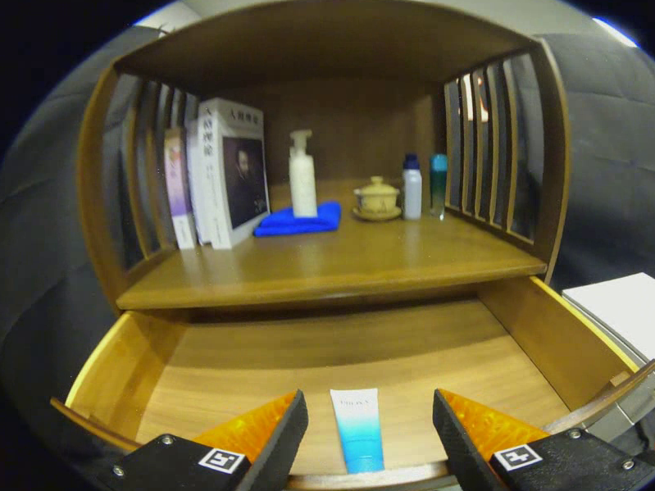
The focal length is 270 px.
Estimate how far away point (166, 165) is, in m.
0.296
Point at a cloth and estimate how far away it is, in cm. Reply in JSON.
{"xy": [293, 225], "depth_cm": 41.0}
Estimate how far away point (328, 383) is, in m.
0.280
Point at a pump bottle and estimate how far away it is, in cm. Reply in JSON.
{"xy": [302, 175], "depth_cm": 41.3}
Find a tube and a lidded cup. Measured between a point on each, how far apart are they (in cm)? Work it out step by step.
Tube: at (358, 429), depth ≈ 21.7 cm
Lidded cup: at (377, 197), depth ≈ 43.8 cm
Gap across the image ≈ 32.5 cm
Depth gap = 43.8 − 21.7 = 22.1 cm
Total distance = √(gap across the image² + depth gap²) = √(32.5² + 22.1²) = 39.3 cm
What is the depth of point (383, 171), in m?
0.532
